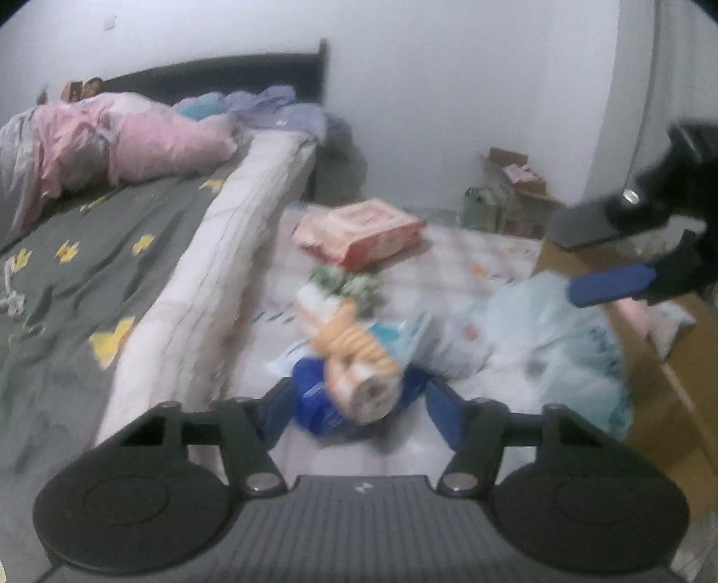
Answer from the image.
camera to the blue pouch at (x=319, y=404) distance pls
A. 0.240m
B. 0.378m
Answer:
A.
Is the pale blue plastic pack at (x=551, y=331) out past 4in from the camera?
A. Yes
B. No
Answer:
A.
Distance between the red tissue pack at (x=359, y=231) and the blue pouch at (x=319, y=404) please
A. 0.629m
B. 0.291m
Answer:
B.
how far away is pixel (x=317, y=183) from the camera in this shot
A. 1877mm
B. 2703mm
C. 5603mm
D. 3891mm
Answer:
A.
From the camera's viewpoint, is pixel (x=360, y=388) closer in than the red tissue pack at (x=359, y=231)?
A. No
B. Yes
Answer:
B.
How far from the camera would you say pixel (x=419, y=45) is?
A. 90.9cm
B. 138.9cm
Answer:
B.
